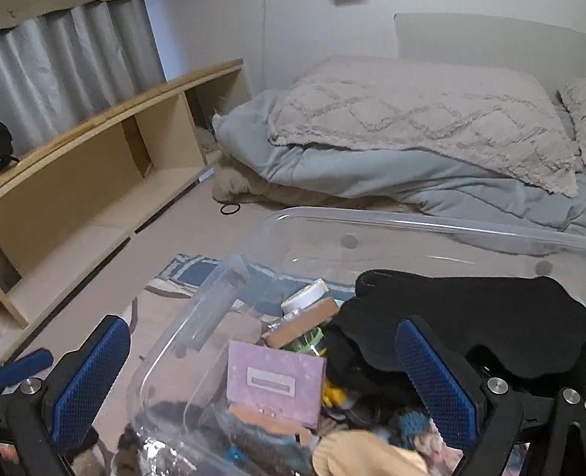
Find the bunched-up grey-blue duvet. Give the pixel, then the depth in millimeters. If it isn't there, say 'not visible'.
x=415, y=178, 544 mm
